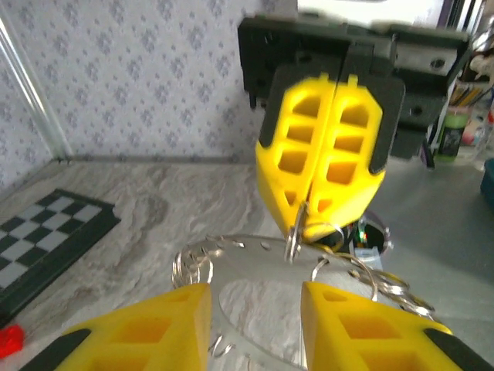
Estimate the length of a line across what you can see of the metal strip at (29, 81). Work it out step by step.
True size ≈ 5.3 cm
Edge pixels: (18, 87), (37, 78)
Size in pixels = √((37 - 18)² + (87 - 78)²) = 21 px
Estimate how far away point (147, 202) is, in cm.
68.0
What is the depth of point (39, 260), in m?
0.502
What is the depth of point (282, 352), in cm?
39.6
